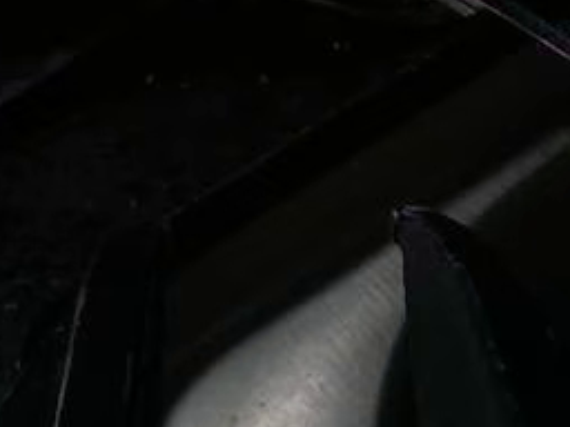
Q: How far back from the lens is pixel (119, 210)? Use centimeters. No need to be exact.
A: Pixel (119, 210) lies at roughly 18 cm from the camera.
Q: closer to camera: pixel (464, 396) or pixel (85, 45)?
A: Of pixel (464, 396) and pixel (85, 45), the shallower in depth is pixel (464, 396).
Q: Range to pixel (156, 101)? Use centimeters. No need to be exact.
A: The camera sees pixel (156, 101) at a depth of 20 cm.
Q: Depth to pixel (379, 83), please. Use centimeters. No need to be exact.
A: In camera coordinates, pixel (379, 83) has a depth of 19 cm.
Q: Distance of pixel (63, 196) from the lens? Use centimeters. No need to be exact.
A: The image puts pixel (63, 196) at a depth of 18 cm.
